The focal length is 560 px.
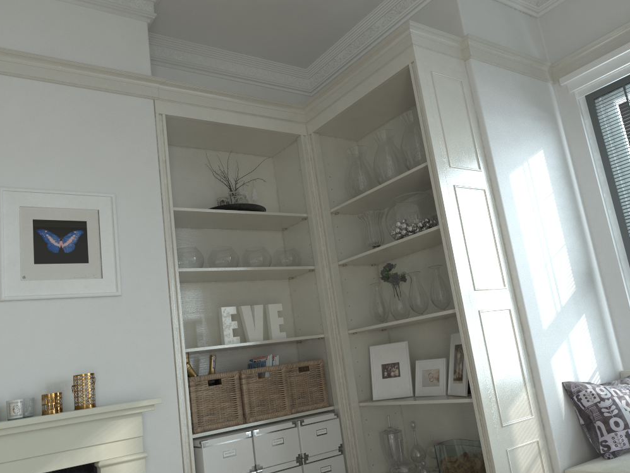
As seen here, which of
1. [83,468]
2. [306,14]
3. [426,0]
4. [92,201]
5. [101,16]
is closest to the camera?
[83,468]

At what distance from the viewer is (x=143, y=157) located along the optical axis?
2.87 metres

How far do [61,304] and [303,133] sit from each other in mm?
1761

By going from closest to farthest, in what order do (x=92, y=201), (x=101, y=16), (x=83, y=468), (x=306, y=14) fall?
(x=83, y=468) → (x=92, y=201) → (x=101, y=16) → (x=306, y=14)

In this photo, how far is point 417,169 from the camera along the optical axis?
283 cm

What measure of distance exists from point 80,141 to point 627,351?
10.1ft

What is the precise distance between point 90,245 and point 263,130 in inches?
49.9

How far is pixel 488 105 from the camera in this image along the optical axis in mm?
2987

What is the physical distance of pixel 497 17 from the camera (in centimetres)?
329

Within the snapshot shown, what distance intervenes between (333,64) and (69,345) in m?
2.56

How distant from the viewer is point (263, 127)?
3.35m

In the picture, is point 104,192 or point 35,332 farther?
point 104,192

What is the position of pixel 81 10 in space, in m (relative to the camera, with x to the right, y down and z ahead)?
(-1.19, -1.16, 2.88)

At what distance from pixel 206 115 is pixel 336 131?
33.3 inches

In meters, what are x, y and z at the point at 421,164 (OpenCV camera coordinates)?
(0.57, -0.38, 2.97)

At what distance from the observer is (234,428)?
2816mm

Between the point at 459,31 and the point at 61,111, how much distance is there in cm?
211

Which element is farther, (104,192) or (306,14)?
(306,14)

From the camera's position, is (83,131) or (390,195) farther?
(390,195)

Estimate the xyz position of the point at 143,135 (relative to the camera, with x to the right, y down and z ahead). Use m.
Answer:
(-0.89, -0.52, 2.89)

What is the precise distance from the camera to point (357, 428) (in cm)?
312

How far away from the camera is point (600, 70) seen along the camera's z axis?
10.6 ft

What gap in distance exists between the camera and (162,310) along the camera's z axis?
2715mm
